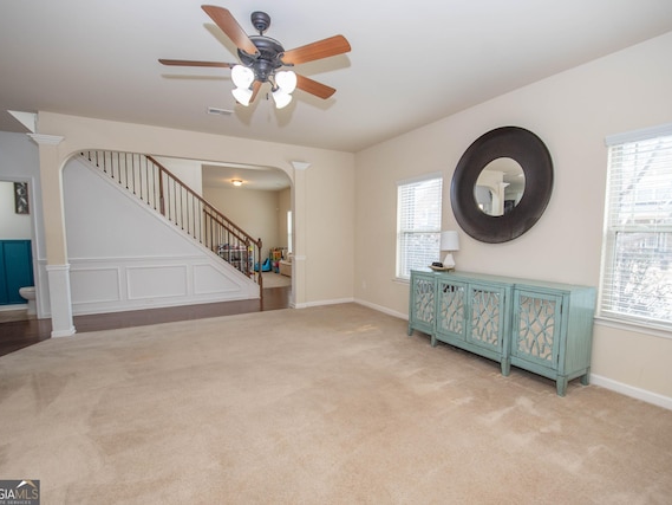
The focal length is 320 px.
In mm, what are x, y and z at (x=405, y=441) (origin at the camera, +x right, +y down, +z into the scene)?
(444, 1201, 1997)

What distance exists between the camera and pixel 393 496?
1589 millimetres

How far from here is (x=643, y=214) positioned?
2430mm

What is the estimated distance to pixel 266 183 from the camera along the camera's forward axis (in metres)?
9.43

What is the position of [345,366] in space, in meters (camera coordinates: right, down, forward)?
(0.10, 1.13, 3.13)

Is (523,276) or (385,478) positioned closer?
(385,478)

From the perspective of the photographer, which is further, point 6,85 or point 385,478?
point 6,85

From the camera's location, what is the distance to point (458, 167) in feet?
12.4

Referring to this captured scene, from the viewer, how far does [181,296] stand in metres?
5.99

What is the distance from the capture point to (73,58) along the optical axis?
8.96ft

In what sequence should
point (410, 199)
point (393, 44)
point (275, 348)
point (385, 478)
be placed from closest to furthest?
1. point (385, 478)
2. point (393, 44)
3. point (275, 348)
4. point (410, 199)

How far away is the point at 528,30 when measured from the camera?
2.25m

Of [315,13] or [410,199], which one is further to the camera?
[410,199]

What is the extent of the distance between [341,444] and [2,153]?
6.22 meters

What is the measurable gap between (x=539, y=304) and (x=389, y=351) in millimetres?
1561

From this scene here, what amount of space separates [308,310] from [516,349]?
3297mm

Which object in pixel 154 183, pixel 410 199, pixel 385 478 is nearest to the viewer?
pixel 385 478

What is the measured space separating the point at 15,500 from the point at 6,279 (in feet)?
18.6

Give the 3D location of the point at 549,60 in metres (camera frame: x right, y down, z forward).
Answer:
(1.83, -1.64, 2.66)

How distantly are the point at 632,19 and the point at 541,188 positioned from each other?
131cm

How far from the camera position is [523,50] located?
2508 millimetres

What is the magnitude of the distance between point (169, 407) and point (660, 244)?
12.9 feet

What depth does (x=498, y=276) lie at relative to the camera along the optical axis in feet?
11.2
